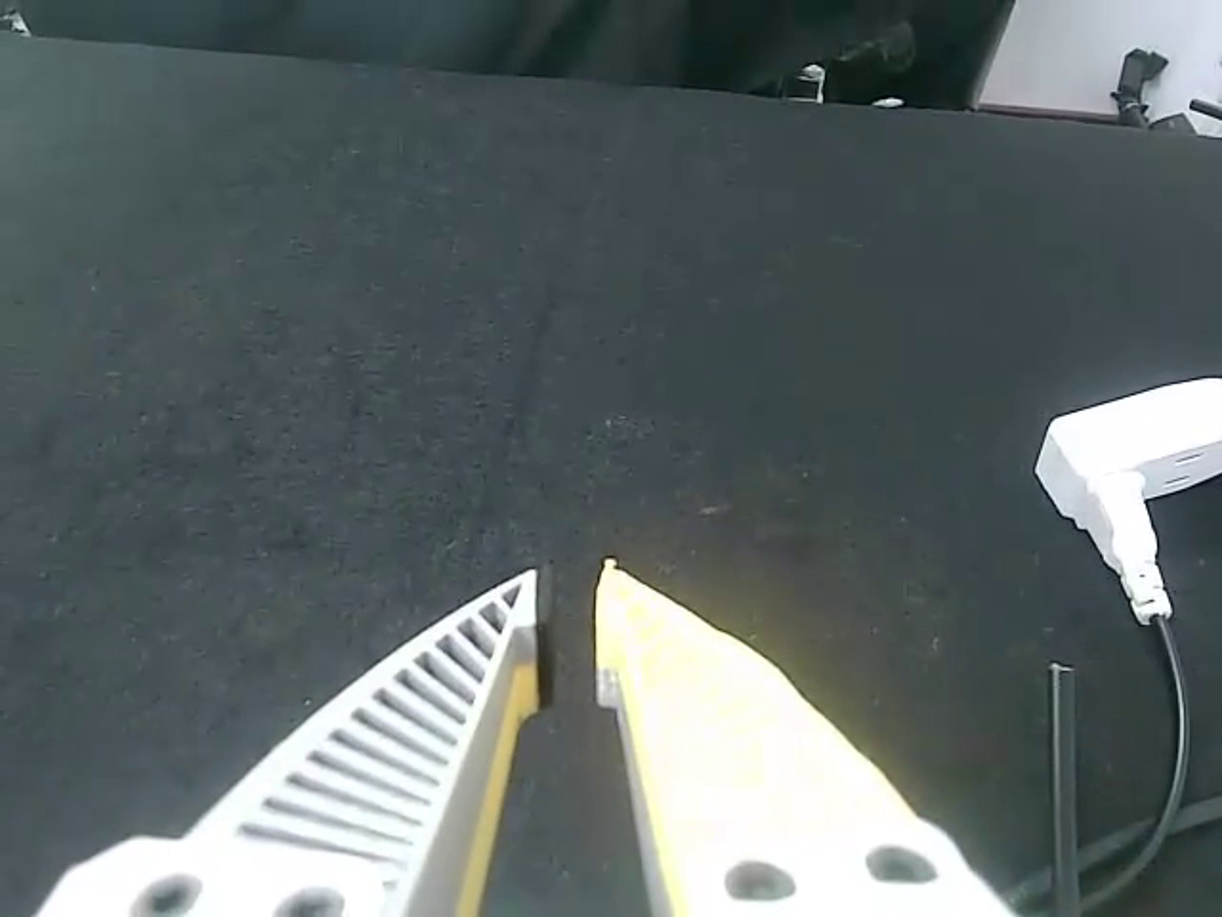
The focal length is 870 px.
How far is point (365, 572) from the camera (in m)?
0.241
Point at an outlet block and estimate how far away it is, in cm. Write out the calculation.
Position in the image: (1140, 451)
Endpoints: (1121, 400), (1150, 497)
Apparent size = √((1150 - 1121)² + (497 - 400)²) = 101 px
Real size ≈ 2.9 cm
Distance from the camera = focal length × real size / apparent size = 870 × 2.9 / 101 = 25.0 cm
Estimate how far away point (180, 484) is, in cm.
26.0
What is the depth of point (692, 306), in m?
0.309
